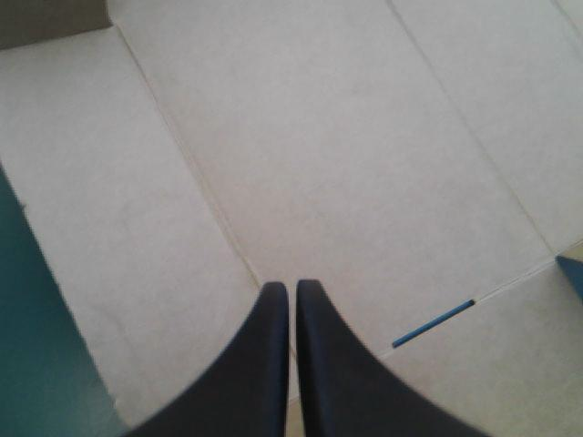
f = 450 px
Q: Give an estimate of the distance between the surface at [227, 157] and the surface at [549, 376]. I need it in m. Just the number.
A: 0.246
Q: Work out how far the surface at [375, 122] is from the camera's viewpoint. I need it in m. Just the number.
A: 0.310
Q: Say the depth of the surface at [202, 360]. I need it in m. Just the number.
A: 0.281
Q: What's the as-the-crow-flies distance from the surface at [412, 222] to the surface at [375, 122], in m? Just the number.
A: 0.073
